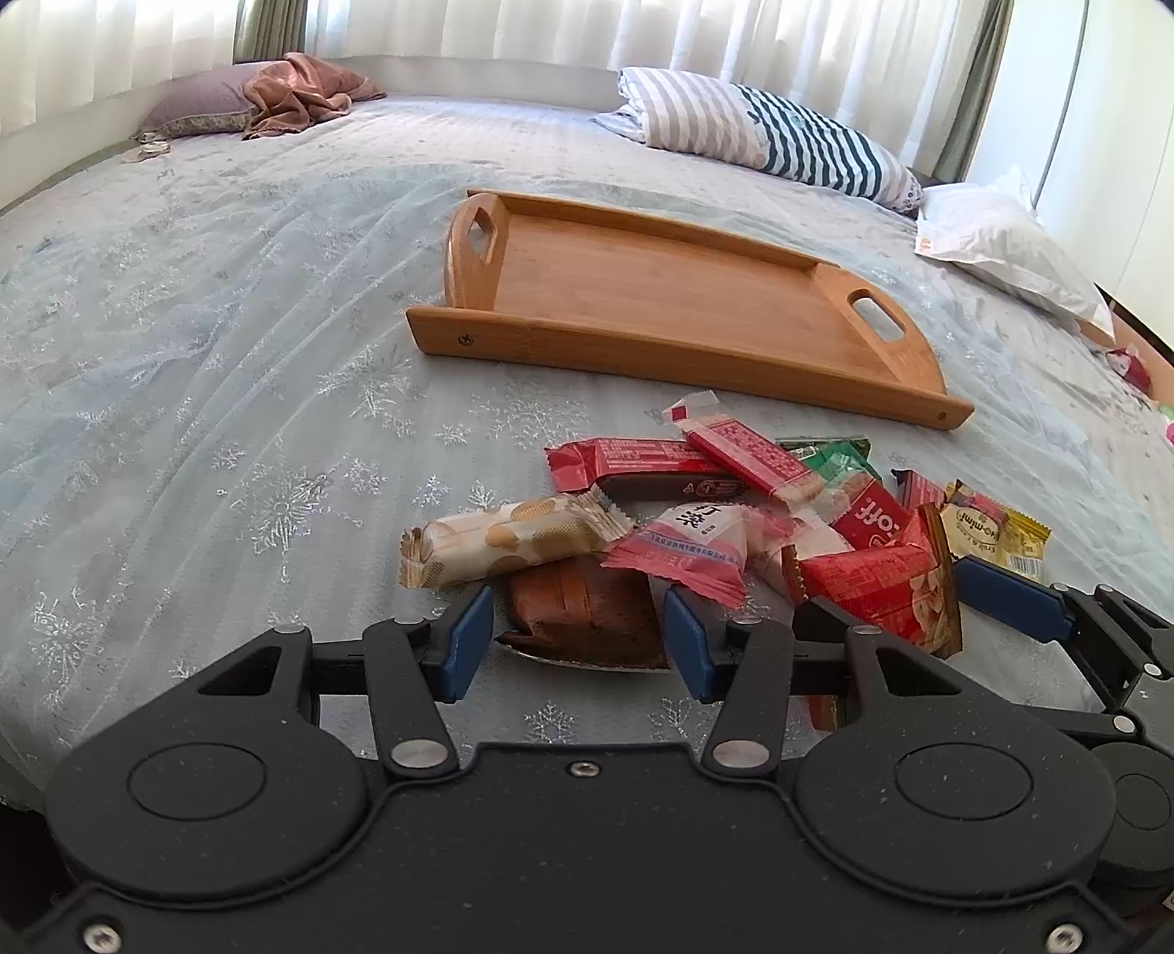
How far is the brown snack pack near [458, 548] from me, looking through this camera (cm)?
Its depth is about 17.0 cm.
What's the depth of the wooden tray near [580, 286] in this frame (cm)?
Its depth is about 36.4 cm.
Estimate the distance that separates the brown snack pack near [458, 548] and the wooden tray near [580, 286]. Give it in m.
I'd say 0.247 m.
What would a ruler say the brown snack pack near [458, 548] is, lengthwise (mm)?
Around 78 mm, longest side.
